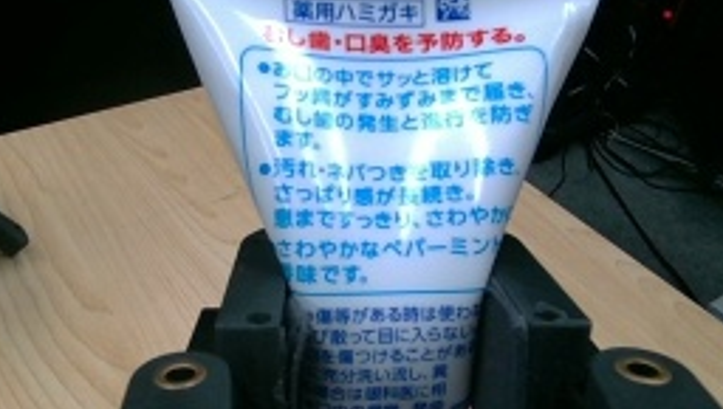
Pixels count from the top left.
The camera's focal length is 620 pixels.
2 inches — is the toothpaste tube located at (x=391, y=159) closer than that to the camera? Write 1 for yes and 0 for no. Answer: 0
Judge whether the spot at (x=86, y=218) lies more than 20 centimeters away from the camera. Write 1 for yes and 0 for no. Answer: 1
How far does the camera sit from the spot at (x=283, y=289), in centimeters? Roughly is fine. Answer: 8 centimeters.
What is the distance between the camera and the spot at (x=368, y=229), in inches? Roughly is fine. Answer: 3 inches.
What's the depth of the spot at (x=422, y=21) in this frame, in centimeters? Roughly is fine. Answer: 8 centimeters.
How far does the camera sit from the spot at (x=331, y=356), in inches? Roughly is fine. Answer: 3 inches.
